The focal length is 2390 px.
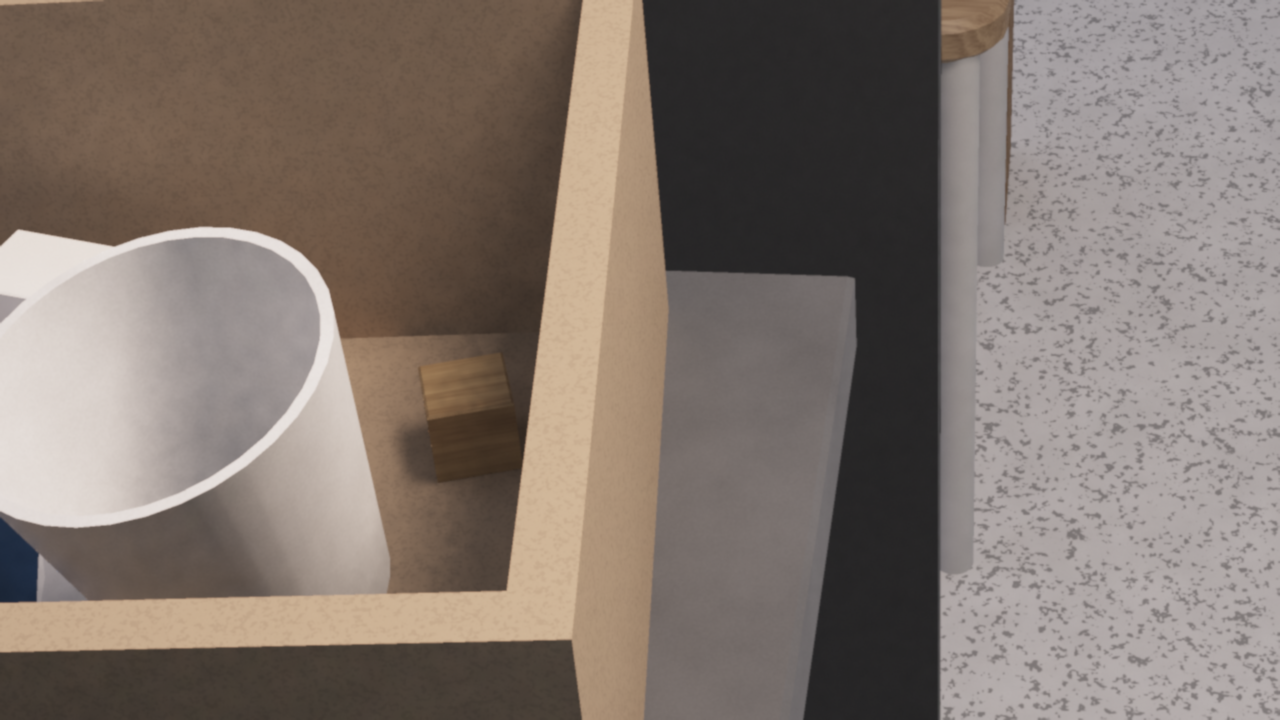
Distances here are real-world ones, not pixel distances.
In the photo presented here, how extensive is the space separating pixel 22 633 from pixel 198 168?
24.9cm

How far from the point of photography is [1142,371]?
6.245ft

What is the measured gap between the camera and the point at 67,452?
557 millimetres

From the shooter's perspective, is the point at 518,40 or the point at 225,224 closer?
the point at 518,40

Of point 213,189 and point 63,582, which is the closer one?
point 63,582

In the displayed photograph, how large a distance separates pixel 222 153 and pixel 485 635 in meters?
0.271

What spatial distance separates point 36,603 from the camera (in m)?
0.457

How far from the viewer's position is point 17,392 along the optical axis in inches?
21.39

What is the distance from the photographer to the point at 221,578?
1.685 ft

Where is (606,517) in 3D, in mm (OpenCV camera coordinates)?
(-7, 34, 510)

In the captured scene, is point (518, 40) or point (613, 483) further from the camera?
point (518, 40)

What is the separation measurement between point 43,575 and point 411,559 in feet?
0.320

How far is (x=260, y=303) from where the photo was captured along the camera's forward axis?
553 mm

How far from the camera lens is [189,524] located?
0.495 metres

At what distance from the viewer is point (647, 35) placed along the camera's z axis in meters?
0.974

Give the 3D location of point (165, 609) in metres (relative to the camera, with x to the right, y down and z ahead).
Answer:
(-0.090, 0.047, 0.453)

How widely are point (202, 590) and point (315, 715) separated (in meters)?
0.071
